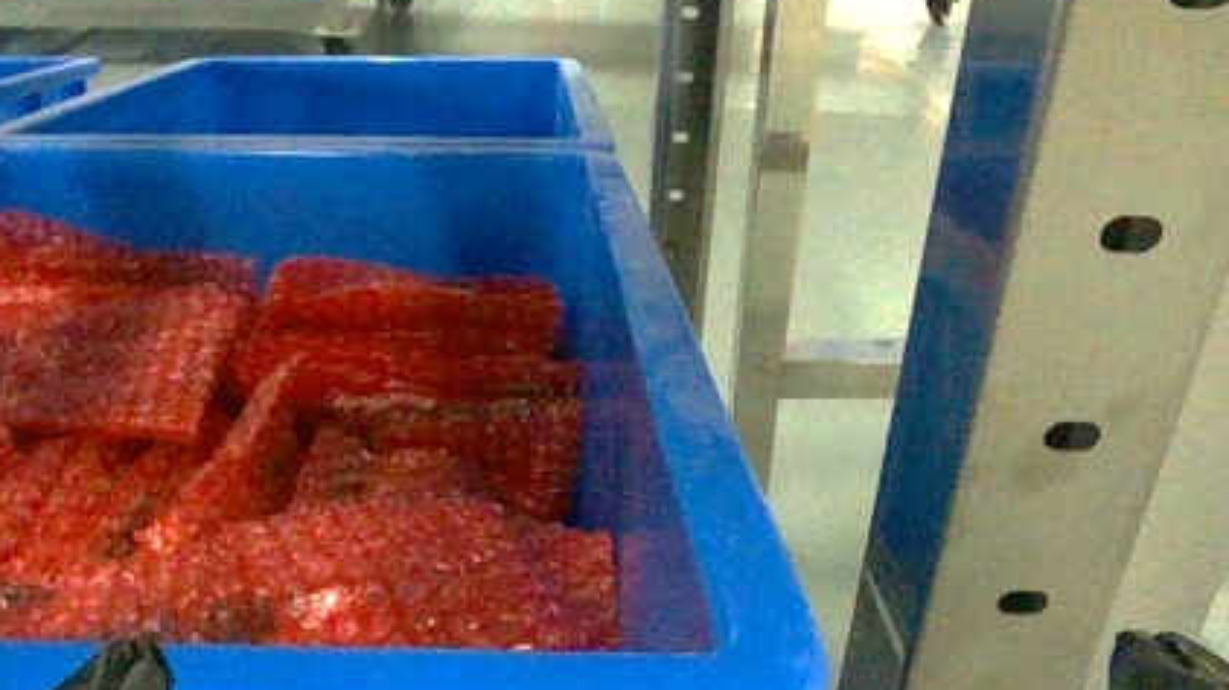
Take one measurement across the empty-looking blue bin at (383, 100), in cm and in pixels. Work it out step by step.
True size: about 35.2 cm
Edges: (83, 97), (598, 103)
Size in pixels = sqrt((598 - 83)^2 + (103 - 97)^2) = 515 px
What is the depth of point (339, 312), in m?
0.531
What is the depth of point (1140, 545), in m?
0.308
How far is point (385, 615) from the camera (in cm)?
30.8
